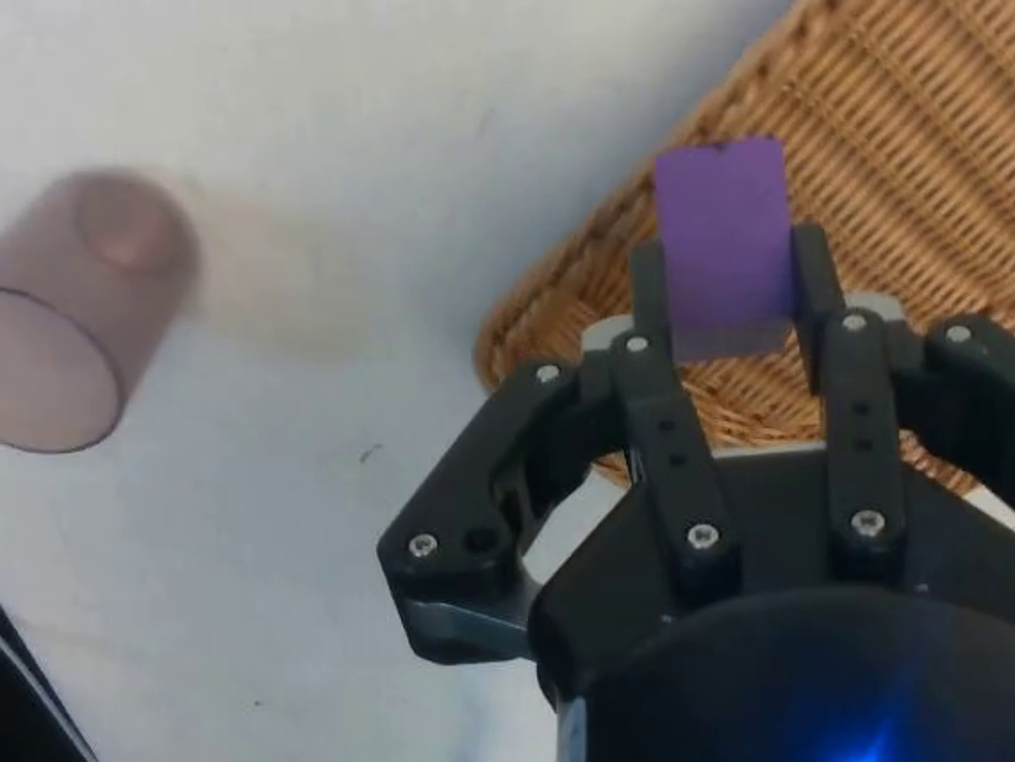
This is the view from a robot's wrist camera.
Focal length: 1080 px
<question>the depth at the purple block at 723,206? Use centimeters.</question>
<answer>21.6cm.</answer>
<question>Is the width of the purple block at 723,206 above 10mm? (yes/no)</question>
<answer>Yes.</answer>
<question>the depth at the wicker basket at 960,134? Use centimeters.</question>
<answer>38.0cm.</answer>
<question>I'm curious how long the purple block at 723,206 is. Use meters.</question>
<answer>0.041m.</answer>
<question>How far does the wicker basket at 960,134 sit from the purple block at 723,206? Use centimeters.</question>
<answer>20.4cm.</answer>
